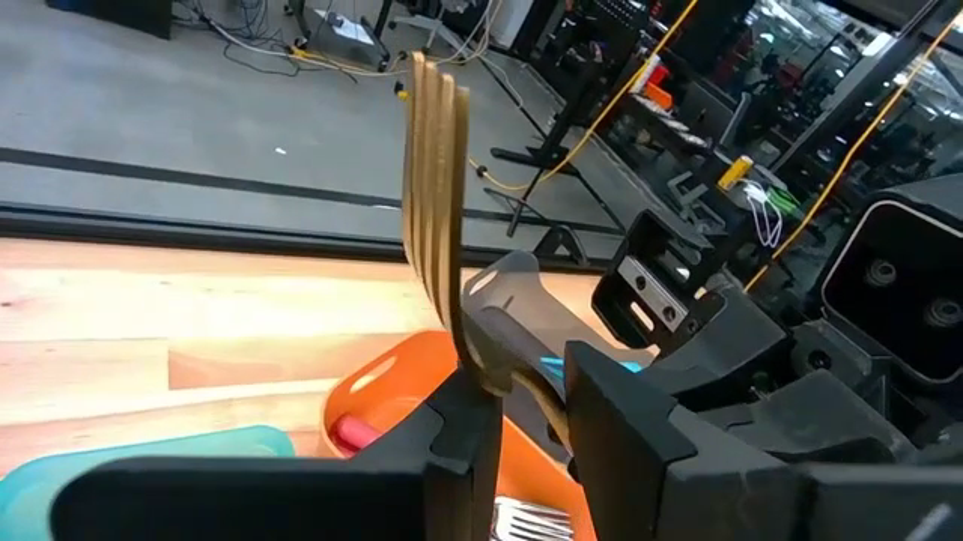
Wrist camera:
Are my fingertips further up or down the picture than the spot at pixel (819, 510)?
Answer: Up.
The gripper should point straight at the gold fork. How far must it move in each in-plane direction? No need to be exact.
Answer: 9 mm to the left, 9 mm up.
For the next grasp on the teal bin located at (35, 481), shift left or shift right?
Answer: Left.
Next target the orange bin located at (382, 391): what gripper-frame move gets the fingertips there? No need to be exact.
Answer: 94 mm to the left, 167 mm down, 241 mm forward.
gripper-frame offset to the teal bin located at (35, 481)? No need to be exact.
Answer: 220 mm to the left, 112 mm down, 81 mm forward.
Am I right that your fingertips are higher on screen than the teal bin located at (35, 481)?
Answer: Yes.
